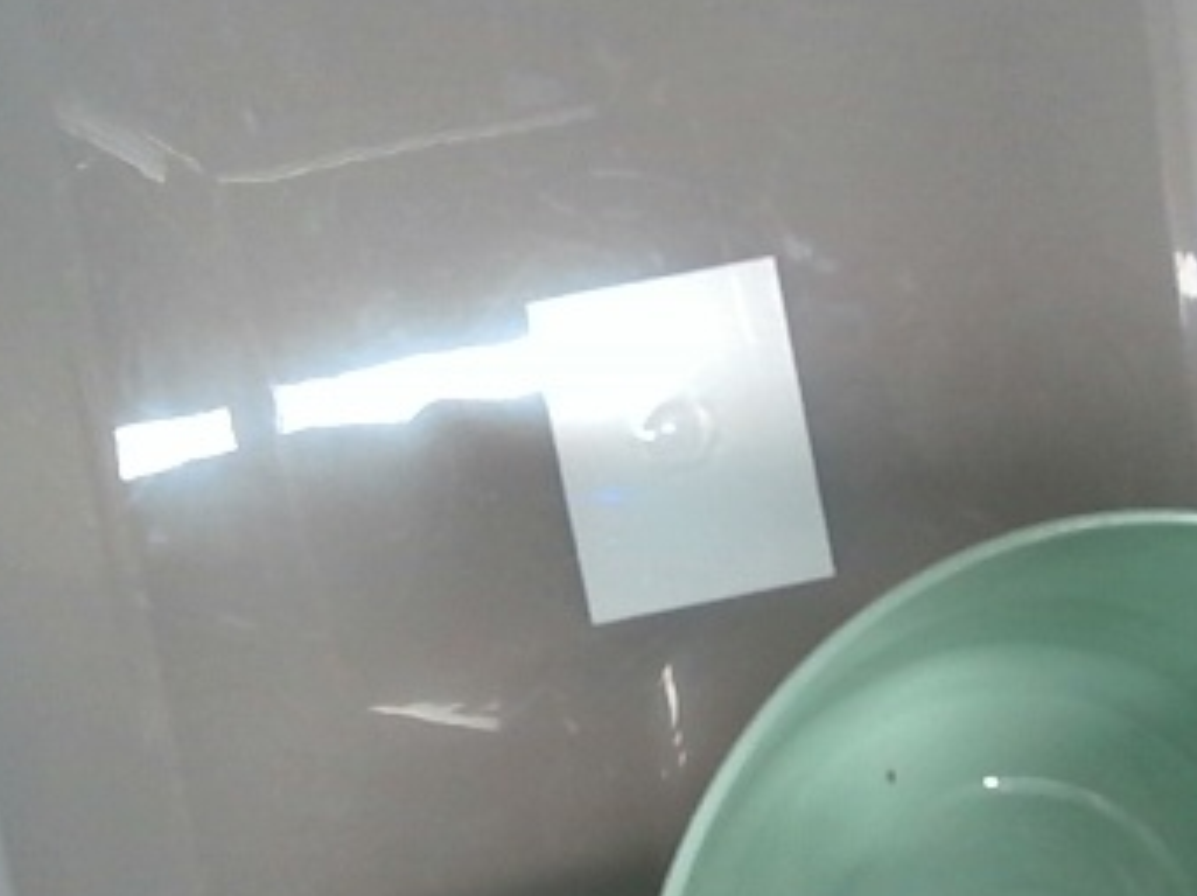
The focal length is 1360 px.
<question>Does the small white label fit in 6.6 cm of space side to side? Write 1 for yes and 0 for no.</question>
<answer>1</answer>
